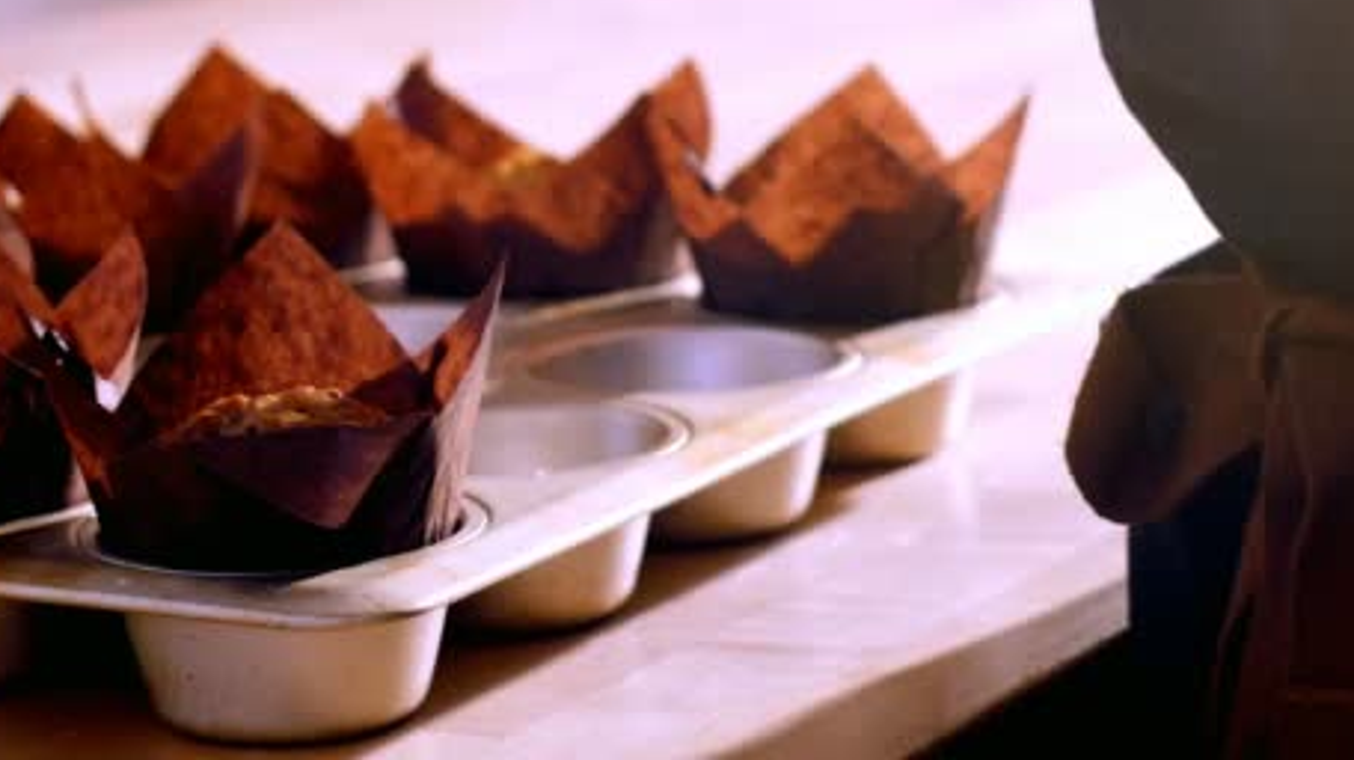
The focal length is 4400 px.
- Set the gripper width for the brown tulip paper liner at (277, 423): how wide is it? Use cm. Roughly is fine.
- approximately 9 cm
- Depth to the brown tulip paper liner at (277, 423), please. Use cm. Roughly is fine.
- approximately 91 cm
